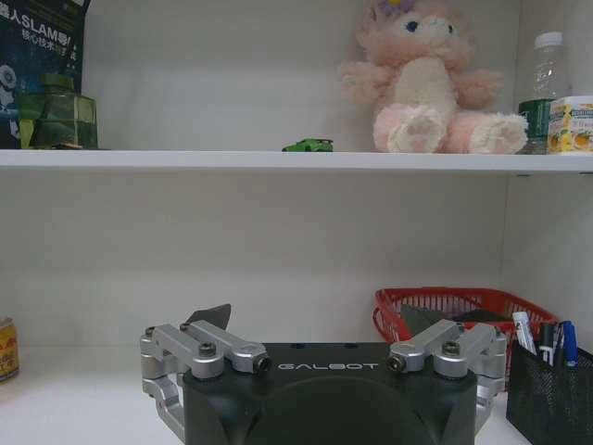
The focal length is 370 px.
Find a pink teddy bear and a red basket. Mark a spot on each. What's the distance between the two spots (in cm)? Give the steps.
Pink teddy bear: at (414, 42), depth ≈ 54.2 cm
Red basket: at (456, 301), depth ≈ 68.9 cm
Difference across the image ≈ 43.6 cm
Depth difference = 68.9 − 54.2 = 14.7 cm
Total distance = √(difference across the image² + depth difference²) = √(43.6² + 14.7²) = 46.0 cm
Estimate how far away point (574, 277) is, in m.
0.519
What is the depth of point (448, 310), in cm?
68.5
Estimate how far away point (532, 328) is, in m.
0.480
